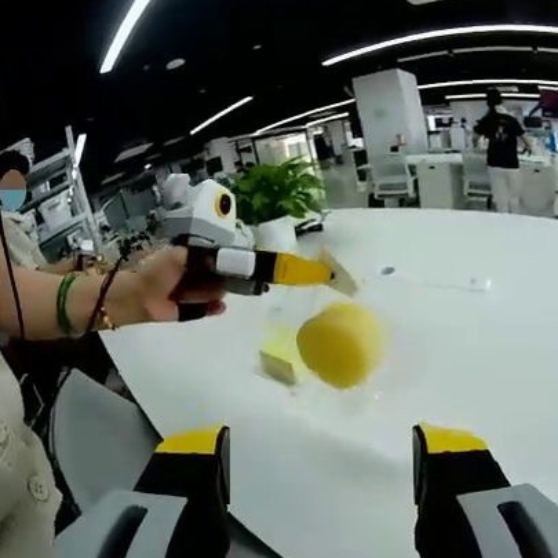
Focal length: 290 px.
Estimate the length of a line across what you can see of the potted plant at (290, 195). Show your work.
True size ≈ 29.3 cm
Endpoints: (245, 224), (319, 178)
Apparent size = √((319 − 245)² + (224 − 178)²) = 87 px
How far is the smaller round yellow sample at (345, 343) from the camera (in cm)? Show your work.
True size ≈ 7.4 cm
Endpoints: (309, 368), (378, 322)
Apparent size = √((378 − 309)² + (368 − 322)²) = 83 px
Depth = focal length × true size / apparent size = 290 × 7.4 / 83 = 25.9 cm
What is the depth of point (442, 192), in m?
2.89
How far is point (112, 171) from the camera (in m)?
4.53
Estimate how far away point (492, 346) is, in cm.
40.4
